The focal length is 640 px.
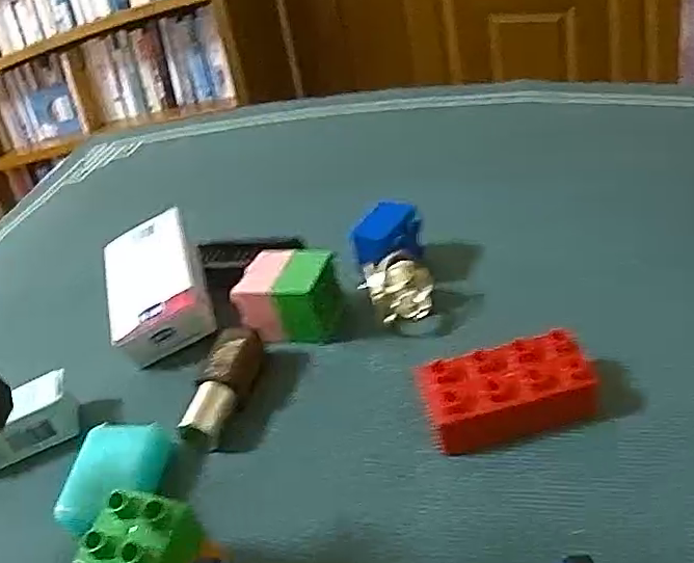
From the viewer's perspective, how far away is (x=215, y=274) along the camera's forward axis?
0.35 m

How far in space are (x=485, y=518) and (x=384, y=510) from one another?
0.04 m

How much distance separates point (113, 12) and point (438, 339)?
126.9cm

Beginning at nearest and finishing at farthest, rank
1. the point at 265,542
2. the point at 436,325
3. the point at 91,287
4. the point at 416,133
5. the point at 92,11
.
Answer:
the point at 265,542, the point at 436,325, the point at 91,287, the point at 416,133, the point at 92,11

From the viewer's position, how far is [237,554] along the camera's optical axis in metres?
0.21

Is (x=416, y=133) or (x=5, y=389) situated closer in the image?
(x=5, y=389)

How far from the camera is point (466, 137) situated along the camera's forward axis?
0.47 m

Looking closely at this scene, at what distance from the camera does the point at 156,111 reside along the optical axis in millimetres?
1365

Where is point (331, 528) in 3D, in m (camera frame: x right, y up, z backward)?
(-0.006, -0.086, -0.214)

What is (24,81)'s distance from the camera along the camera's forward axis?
4.516 feet

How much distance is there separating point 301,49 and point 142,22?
13.87 inches

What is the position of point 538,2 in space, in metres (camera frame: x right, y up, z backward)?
(0.368, 0.579, -1.171)

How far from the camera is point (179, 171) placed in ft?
1.74

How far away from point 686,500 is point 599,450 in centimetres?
3.8

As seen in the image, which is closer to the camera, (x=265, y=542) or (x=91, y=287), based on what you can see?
(x=265, y=542)

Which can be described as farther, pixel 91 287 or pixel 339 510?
pixel 91 287

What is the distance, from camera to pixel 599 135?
1.443 ft

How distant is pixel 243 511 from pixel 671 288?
0.22m

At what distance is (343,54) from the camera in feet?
4.41

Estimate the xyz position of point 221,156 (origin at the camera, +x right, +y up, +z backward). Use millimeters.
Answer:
(-106, 109, -535)

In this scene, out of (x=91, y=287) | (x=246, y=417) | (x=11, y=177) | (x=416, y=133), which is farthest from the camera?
(x=11, y=177)

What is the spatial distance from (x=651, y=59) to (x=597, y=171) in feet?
3.19

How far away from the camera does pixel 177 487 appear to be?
244 millimetres
